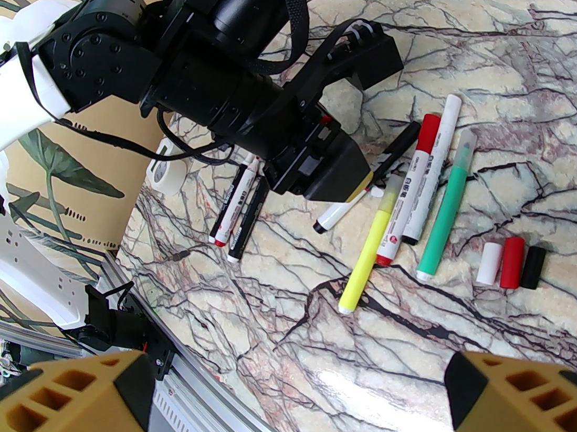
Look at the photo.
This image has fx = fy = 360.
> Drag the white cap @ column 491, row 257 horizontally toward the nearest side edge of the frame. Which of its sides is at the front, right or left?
right
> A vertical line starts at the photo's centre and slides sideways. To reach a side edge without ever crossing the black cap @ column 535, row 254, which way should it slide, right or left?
left
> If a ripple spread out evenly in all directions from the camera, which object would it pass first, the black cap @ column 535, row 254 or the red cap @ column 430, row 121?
the black cap
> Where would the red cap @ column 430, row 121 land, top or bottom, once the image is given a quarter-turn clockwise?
bottom
